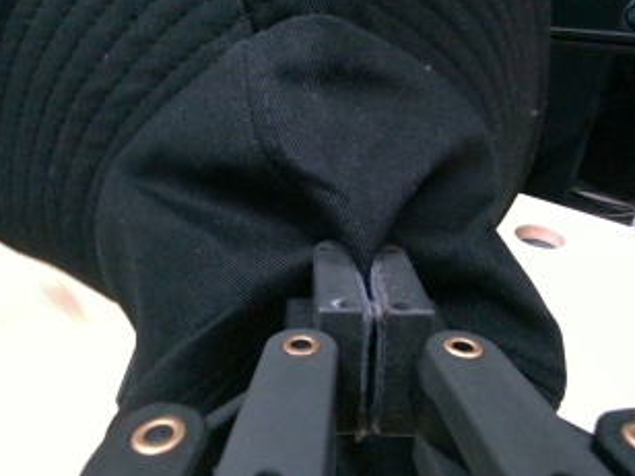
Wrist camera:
distance camera point (128, 248)
(in cm) Roughly is fine.
11 cm, roughly.
Going by depth from the camera, is point (396, 417) the nearer one relative to point (570, 114)? True or false?
true
From the camera, how far is point (262, 258) (cm)? Roughly is fine.
9 cm, roughly.
Range to point (359, 326) (cm)? Roughly is fine.
Close to 8 cm.
Not the pixel distance, the real one: how far is point (262, 258) from point (359, 326) (cm)? Roughly is fine.
Close to 3 cm.
How much distance separates the camera from point (141, 196) (cm)? Roughly is fine.
It's roughly 11 cm from the lens.
What depth does the camera see point (388, 69) at (cm)? Roughly is fine.
Estimated at 10 cm.
